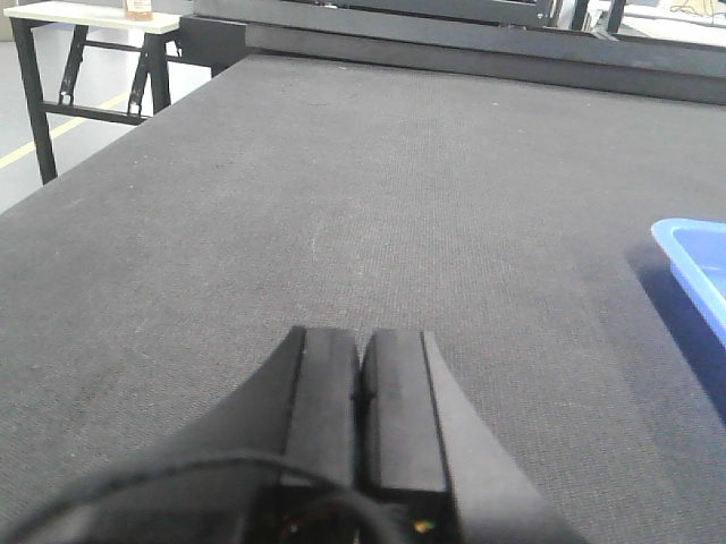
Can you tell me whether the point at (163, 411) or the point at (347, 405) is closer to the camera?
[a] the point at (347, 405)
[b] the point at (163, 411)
a
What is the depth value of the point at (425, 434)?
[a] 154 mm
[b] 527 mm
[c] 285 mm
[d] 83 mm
d
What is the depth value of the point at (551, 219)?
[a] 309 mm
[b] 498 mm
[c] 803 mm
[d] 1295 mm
b
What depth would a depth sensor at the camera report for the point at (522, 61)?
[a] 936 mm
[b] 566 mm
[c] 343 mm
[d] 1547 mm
a
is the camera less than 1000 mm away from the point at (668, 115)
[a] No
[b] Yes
b
